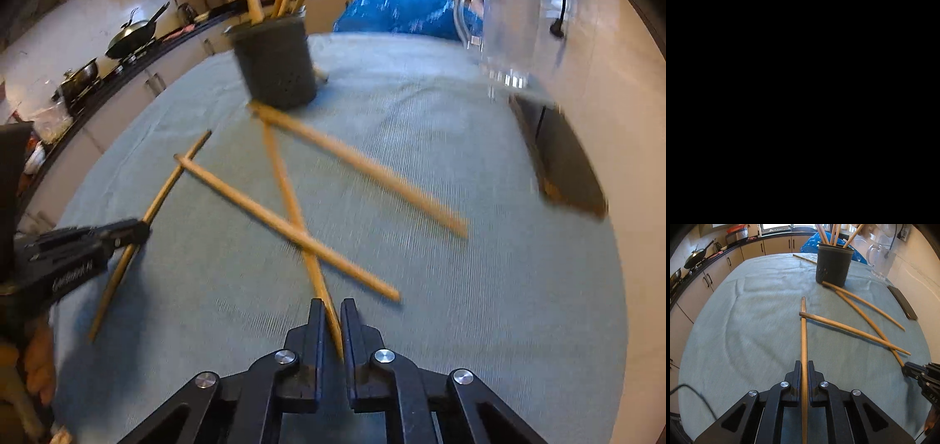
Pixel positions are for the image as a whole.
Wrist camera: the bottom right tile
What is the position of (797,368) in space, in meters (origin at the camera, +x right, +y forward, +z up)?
(-0.007, 0.104, -0.033)

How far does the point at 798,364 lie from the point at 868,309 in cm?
18.6

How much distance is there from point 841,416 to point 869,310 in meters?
0.21

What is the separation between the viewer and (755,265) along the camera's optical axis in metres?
0.29

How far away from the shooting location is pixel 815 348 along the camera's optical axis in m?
0.14

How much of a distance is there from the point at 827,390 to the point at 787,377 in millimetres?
41

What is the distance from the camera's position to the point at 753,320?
0.16 m

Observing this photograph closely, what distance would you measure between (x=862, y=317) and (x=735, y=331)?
0.23 meters

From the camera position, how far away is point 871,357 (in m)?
0.14

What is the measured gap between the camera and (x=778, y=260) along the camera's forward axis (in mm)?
306

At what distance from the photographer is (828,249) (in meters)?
0.14

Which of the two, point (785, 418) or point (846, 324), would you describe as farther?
point (846, 324)

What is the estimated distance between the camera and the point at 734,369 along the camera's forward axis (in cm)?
11.9

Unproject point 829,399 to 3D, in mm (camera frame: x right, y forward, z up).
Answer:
(17, 62, -44)

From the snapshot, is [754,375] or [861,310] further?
[861,310]

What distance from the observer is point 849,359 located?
0.14 metres

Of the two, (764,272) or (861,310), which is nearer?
(861,310)
